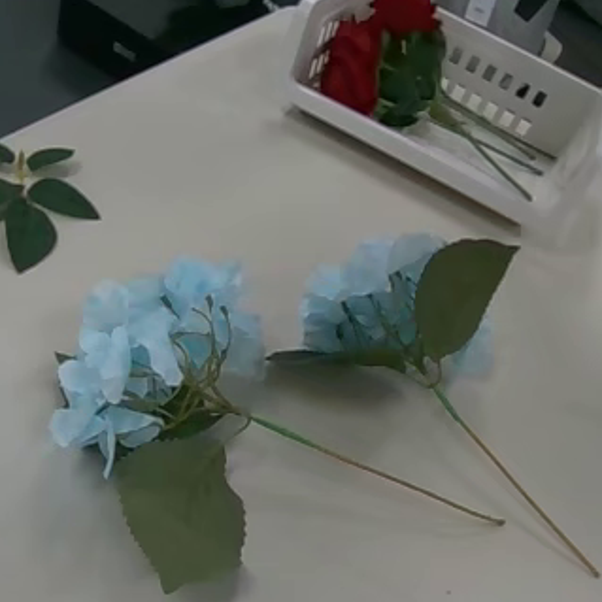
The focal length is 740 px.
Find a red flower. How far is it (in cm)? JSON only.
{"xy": [402, 4], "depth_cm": 86.9}
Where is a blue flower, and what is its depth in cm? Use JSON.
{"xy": [374, 299], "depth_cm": 51.3}
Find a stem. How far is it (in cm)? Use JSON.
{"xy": [436, 391], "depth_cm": 57.9}
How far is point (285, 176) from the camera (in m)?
0.747
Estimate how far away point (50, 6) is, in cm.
249.0
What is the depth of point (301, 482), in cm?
48.1
